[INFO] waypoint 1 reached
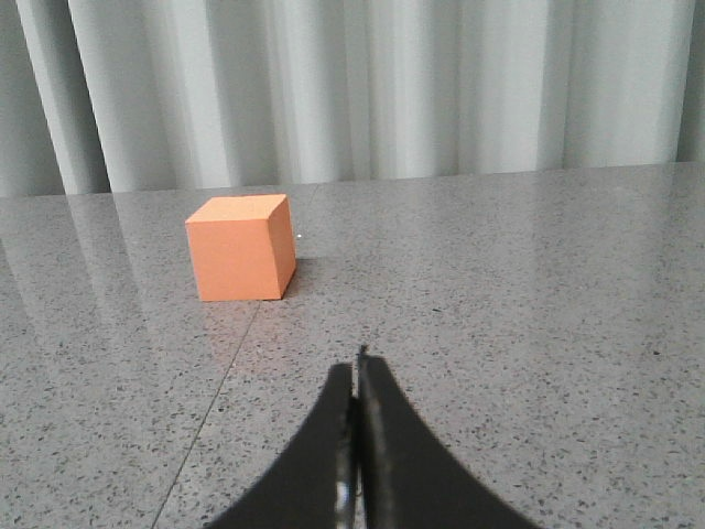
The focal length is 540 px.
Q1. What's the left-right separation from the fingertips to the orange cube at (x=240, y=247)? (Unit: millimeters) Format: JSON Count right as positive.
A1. {"right_mm": -81}

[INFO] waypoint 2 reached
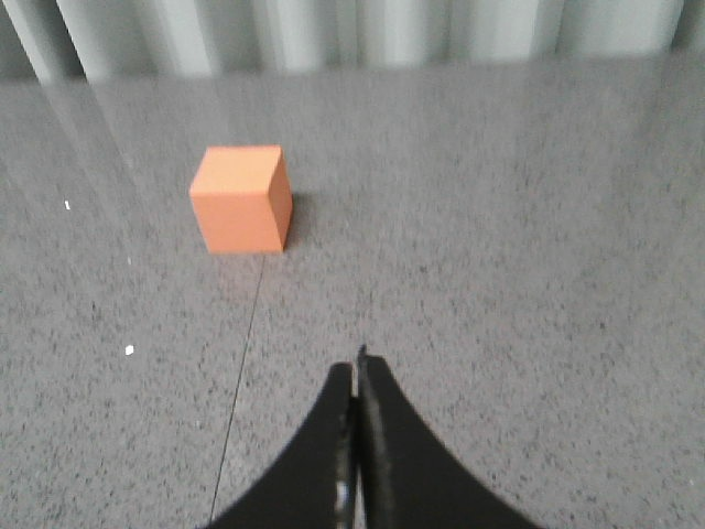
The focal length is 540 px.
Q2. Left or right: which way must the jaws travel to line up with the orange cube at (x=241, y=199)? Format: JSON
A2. {"estimate": "left"}

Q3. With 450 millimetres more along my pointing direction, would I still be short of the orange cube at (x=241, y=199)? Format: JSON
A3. {"estimate": false}

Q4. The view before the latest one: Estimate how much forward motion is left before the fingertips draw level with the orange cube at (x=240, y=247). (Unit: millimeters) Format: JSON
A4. {"estimate_mm": 258}

